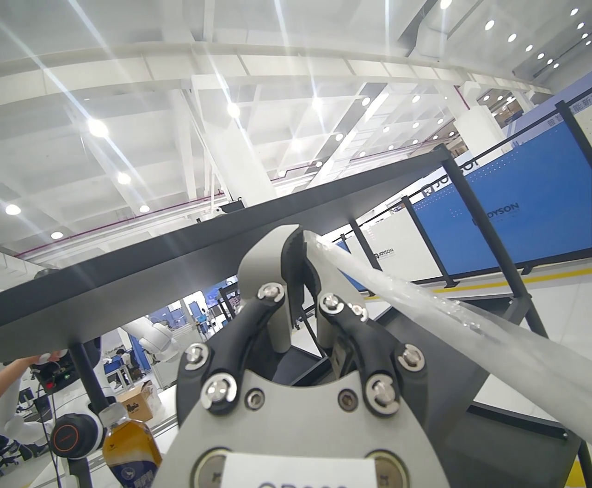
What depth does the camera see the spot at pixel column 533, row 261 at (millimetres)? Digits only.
1772
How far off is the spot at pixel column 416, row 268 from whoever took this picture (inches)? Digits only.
108
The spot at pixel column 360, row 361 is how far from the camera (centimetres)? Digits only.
7
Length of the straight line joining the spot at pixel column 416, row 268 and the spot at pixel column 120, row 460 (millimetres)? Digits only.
2991
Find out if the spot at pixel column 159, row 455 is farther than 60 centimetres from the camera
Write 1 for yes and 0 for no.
0
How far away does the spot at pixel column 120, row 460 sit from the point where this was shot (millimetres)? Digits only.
260
